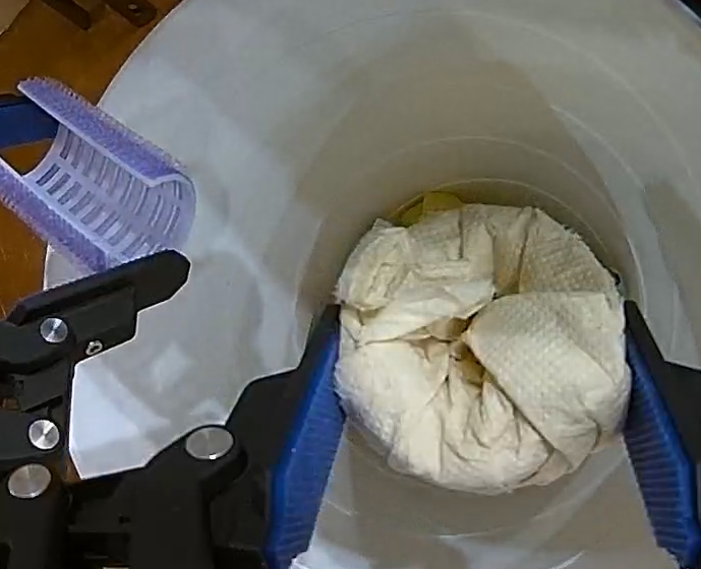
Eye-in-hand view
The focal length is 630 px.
Prompt: Quick one: depth of the point at (451, 385) (cm)? Tell me briefly.
Response: Estimated at 10 cm.

Prompt: Find the distance between the point at (674, 492) and the camera. Report lengths in cm. Answer in a sentence.
Response: It's roughly 7 cm from the lens.

Prompt: From where this photo was taken, how far away is the point at (537, 393) (cm)? Answer in a sentence.
Response: It's roughly 9 cm from the lens.

Prompt: Is the point at (514, 416) set back farther from the camera than the point at (679, 452)? Reply YES or NO.
Response: YES

Prompt: Give the range difference of the point at (145, 236) relative to the point at (441, 368). Report lengths in cm. Tell me briefly.
Response: Looks like 6 cm.

Prompt: Please determine how far apart the point at (679, 452) and the point at (441, 368) are. Report lengths in cm. Answer in a sentence.
Response: I get 4 cm.

Prompt: What's the length of the vector from the point at (537, 393) to the point at (145, 236) (cm)? Tell me briefly.
Response: Close to 11 cm.

